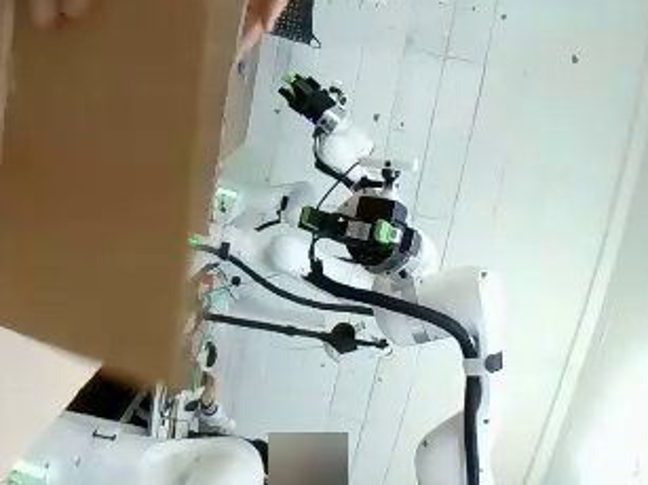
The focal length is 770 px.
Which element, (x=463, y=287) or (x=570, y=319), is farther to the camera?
(x=570, y=319)

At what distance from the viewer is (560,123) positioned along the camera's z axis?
3304 mm

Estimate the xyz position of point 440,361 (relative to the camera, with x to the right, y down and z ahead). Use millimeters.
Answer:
(556, 553, 3571)

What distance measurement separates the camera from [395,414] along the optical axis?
366.1 centimetres

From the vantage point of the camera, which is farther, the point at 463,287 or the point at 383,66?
the point at 383,66

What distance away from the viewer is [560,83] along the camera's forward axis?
3263 millimetres

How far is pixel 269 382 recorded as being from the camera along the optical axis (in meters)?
3.69

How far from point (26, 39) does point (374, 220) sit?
0.69 metres

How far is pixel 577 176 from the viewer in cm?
334.6

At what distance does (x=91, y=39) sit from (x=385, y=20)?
3118 millimetres

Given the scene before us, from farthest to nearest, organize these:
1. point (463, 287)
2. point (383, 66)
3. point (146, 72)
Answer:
1. point (383, 66)
2. point (463, 287)
3. point (146, 72)

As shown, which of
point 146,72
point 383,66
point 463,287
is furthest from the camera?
point 383,66

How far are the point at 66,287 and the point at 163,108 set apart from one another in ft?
0.32

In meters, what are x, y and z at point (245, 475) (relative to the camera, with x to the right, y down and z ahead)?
(-0.102, 0.317, 1.006)

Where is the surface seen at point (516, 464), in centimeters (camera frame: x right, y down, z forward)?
(100.3, 110.5, 371.7)

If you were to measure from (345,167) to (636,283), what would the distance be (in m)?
2.47

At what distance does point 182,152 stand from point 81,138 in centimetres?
5.0

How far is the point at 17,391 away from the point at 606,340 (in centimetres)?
327.2

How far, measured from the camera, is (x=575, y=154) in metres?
3.33

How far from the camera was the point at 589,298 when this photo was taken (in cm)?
346.7

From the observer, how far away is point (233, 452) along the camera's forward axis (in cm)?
103.6

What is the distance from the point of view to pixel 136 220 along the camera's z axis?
0.32 meters
